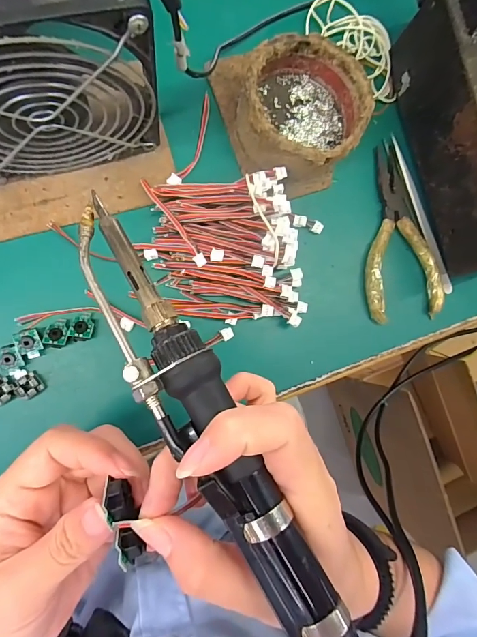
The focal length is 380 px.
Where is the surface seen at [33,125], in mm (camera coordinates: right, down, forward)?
(-106, -99, 198)

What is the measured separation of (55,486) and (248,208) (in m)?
0.19

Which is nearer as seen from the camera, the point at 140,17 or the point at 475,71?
the point at 140,17

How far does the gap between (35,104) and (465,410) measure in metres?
0.78

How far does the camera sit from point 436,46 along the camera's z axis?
0.25 m

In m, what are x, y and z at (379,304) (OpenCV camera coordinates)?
(0.104, -0.010, 0.282)

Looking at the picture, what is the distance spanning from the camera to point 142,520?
0.464ft

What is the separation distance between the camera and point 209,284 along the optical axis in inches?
10.31

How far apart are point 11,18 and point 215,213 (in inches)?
5.47

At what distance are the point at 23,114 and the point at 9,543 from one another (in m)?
0.20

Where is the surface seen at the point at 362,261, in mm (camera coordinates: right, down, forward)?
(94, -43, 291)

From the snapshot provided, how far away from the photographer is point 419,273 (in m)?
0.30

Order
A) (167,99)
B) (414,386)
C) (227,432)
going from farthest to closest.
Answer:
1. (414,386)
2. (167,99)
3. (227,432)

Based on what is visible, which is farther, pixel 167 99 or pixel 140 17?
pixel 167 99

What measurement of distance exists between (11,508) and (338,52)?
317 millimetres

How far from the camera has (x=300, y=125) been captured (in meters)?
0.28

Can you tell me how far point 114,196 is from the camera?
261mm

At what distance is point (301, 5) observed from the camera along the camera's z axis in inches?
11.28

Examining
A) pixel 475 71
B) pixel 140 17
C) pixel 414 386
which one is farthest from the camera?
pixel 414 386

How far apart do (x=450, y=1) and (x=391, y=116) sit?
0.08m

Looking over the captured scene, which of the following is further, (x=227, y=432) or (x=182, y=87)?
(x=182, y=87)

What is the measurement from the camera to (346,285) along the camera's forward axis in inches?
11.40

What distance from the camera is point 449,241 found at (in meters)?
0.29
